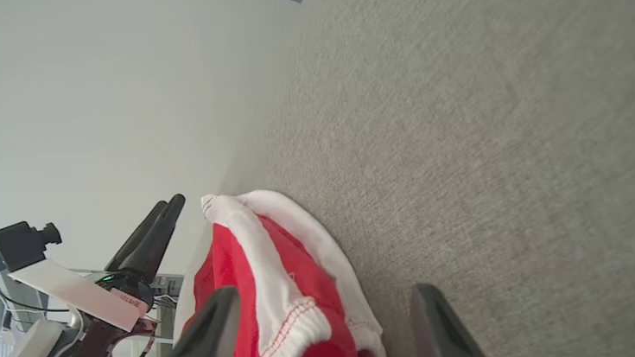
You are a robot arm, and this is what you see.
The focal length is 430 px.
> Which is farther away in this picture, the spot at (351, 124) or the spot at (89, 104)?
The spot at (89, 104)
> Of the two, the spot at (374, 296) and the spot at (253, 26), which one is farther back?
The spot at (253, 26)
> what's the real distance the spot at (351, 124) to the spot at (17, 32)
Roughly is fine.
57 cm
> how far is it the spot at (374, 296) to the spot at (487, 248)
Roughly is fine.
6 cm
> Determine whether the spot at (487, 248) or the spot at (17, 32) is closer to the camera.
The spot at (487, 248)
